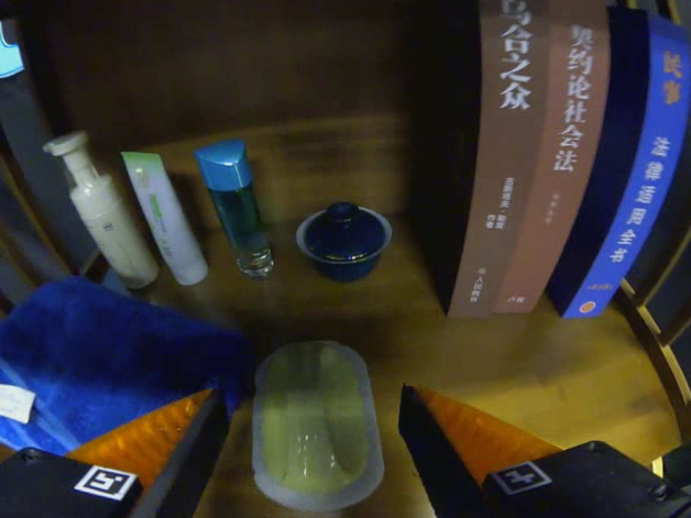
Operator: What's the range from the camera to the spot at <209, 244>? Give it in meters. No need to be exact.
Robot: 0.37m
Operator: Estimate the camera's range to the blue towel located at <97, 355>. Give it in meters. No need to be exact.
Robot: 0.18m
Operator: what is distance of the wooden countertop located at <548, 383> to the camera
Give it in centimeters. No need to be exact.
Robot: 21cm
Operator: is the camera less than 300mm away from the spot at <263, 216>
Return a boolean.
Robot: false
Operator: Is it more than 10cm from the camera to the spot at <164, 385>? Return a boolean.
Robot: true
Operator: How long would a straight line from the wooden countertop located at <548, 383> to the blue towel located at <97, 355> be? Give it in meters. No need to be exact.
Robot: 0.30m
